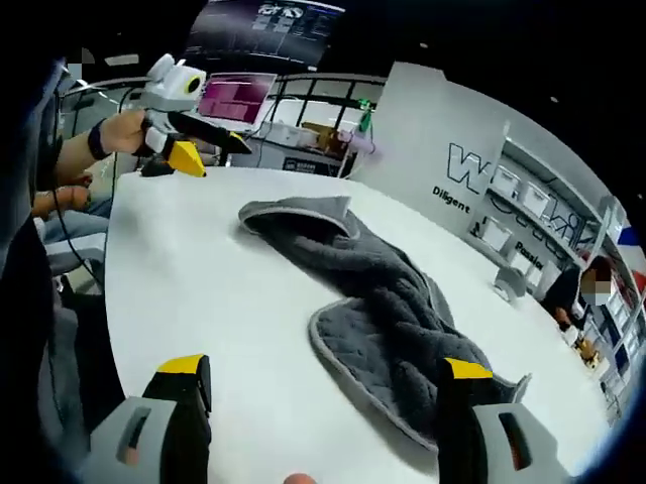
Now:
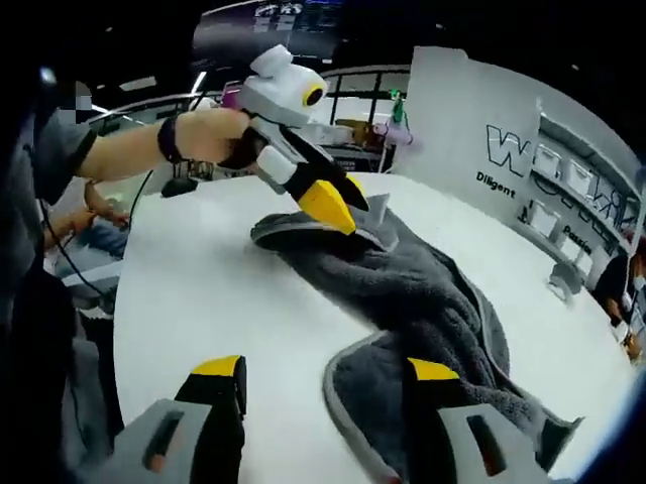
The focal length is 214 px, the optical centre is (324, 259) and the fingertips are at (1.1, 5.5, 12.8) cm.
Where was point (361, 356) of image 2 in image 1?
[336, 313]
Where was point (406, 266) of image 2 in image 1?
[368, 248]
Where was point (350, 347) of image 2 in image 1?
[326, 306]
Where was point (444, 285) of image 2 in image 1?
[399, 262]
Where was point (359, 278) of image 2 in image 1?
[331, 254]
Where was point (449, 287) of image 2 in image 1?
[403, 264]
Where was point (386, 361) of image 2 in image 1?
[357, 319]
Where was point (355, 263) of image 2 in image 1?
[326, 244]
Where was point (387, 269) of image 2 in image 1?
[353, 250]
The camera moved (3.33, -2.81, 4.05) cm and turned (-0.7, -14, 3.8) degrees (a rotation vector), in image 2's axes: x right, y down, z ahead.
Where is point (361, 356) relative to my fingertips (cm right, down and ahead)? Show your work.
Same point in image 1: (336, 313)
Lens distortion: too large to triangulate
Estimated depth ≈ 14.9 cm
Right of the camera ≈ 2.8 cm
Down from the camera ≈ 7.4 cm
Offset = (right, down, depth) - fingertips = (2.8, 7.4, 14.9) - (1.1, 5.5, 12.8) = (1.7, 1.9, 2.1) cm
Would the fingertips close on that exact spot? no
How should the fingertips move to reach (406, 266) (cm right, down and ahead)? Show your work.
Same point in image 1: (368, 248)
Lens distortion: small
With the camera's turn undone = (368, 248) rotated by (0.7, 14, -3.8) degrees = (426, 239)
Shift in y = 239 - 266 = -27 px
Pixels from centre = 239 - 259 = -20 px
Depth = (focal length · move down - pixels from centre · move ahead) / shift = (214 · (-2.81) - (-20) · 4.05) / (-27) = (-601.34 - (-81)) / (-27) = -520.34 / (-27) = 19.3 cm
Right of the camera ≈ 7.7 cm
Down from the camera ≈ 0.7 cm
Offset = (right, down, depth) - fingertips = (7.7, 0.7, 19.3) - (1.1, 5.5, 12.8) = (6.6, -4.8, 6.5) cm
Would the fingertips close on that exact spot? no
